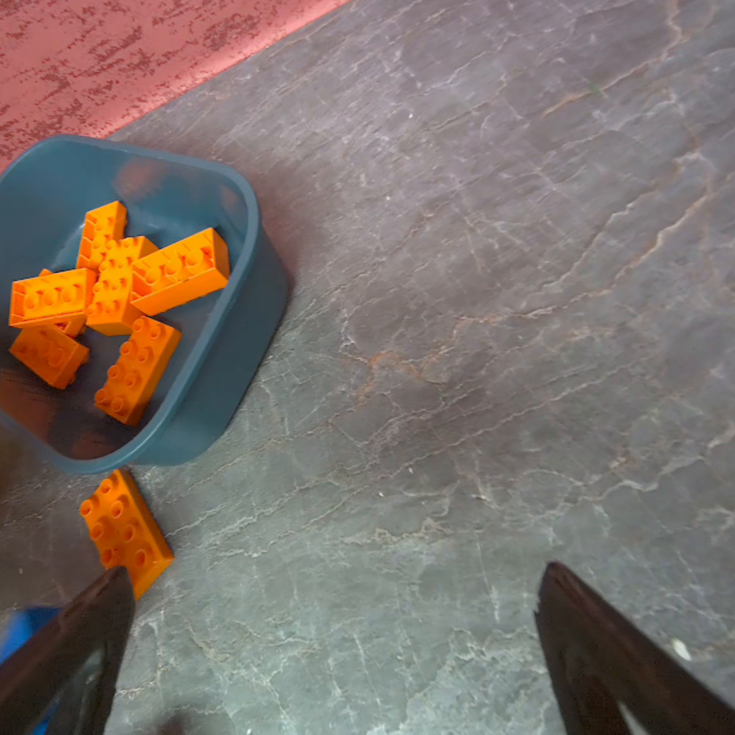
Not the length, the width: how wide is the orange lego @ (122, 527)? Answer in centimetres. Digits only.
3.6
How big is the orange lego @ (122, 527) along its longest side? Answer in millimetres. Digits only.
62
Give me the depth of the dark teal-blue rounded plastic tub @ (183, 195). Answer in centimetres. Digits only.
26.8
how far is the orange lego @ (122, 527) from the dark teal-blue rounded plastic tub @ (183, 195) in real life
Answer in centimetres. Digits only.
19.3
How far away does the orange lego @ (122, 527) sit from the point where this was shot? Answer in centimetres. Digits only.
23.5
